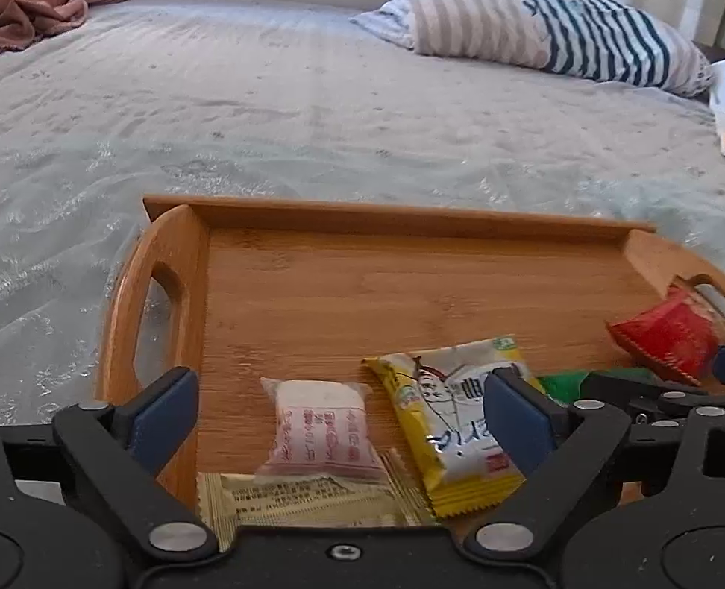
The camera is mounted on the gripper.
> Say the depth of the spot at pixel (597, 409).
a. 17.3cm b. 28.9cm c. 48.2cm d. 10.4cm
d.
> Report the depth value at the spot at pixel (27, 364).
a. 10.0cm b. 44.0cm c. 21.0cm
c.
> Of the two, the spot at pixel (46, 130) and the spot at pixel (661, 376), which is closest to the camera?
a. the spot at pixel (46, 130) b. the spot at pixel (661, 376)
b.
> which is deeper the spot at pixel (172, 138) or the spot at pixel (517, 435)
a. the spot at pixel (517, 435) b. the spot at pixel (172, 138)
b.
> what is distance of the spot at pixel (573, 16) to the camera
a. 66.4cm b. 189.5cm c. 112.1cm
c.
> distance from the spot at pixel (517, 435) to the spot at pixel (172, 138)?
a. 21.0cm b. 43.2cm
b.
